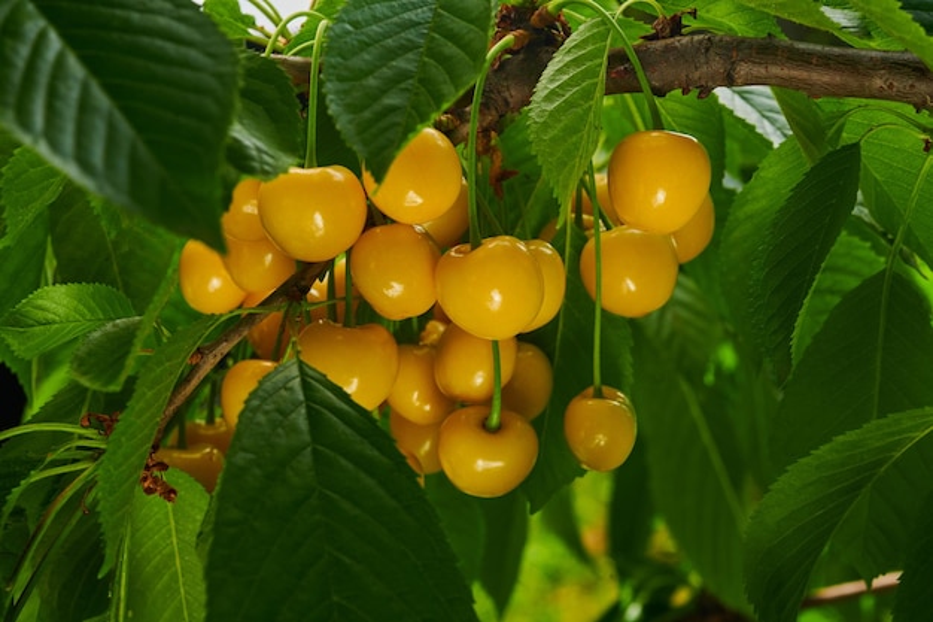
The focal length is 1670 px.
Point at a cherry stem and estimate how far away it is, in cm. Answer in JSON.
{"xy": [598, 282], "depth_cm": 37.8}
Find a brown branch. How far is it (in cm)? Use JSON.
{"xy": [233, 339], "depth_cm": 36.8}
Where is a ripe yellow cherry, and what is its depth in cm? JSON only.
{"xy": [491, 287], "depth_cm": 34.0}
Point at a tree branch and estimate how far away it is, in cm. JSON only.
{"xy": [701, 70], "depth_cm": 36.1}
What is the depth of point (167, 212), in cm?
24.7
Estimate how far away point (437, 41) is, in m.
0.30
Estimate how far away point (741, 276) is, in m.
0.46
